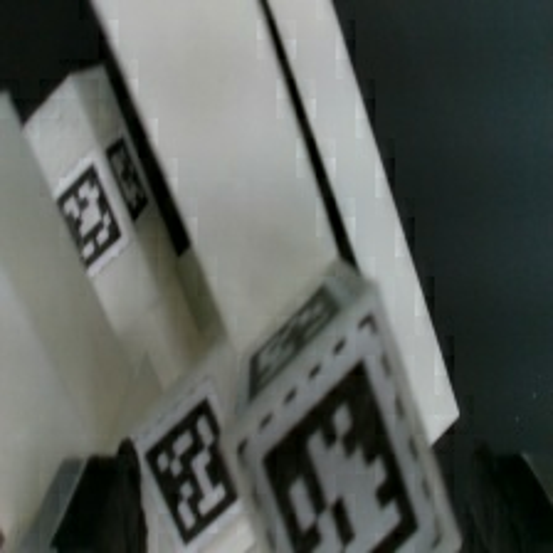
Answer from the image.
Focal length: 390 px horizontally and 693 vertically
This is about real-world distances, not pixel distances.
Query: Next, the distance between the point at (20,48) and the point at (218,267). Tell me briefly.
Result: My estimate is 13.3 cm.
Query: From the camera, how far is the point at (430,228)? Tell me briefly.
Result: It's about 19.8 cm away.
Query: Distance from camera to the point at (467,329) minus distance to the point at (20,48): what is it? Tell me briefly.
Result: It's 3.9 cm deeper.
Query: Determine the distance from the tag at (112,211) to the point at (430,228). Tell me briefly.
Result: It comes to 15.2 cm.
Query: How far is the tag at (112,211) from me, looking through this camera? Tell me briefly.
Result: Approximately 17.1 cm.
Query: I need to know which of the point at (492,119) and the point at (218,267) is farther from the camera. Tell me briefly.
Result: The point at (492,119), it's more distant.
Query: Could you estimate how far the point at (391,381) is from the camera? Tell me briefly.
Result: Roughly 6.9 cm from the viewpoint.
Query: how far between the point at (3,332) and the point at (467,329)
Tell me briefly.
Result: Around 20.4 cm.
